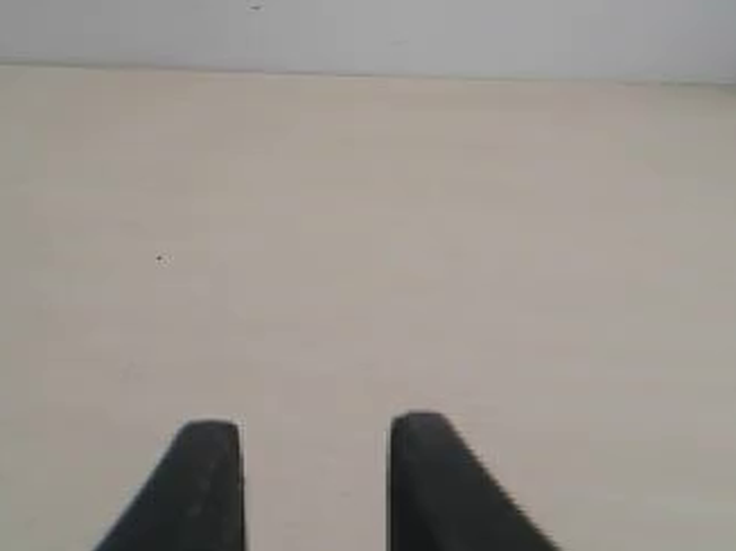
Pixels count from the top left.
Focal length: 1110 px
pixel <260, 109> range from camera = 64.0 cm
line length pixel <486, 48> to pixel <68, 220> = 27.7 cm
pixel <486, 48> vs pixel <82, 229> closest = Pixel <82, 229>
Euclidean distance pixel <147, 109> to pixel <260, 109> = 6.6 cm
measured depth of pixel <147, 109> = 63.5 cm
